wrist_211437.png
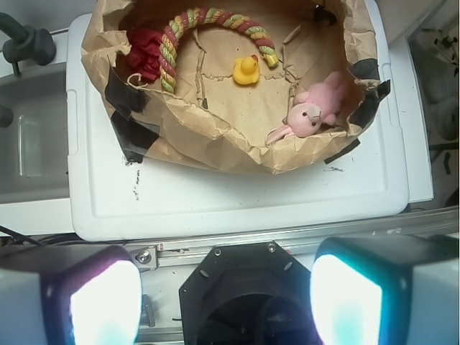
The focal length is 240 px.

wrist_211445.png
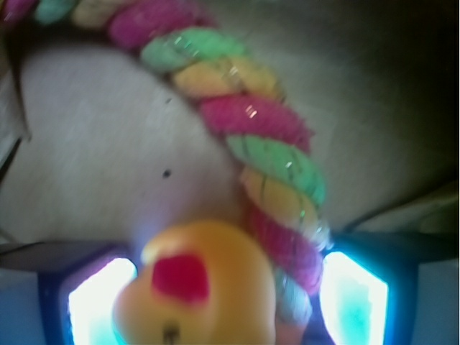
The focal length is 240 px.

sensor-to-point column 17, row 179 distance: 67 mm.
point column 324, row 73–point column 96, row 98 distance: 67 mm.
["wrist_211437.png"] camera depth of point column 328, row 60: 277 mm.
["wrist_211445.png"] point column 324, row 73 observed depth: 67 mm.
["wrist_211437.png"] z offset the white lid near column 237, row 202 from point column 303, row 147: 102 mm.
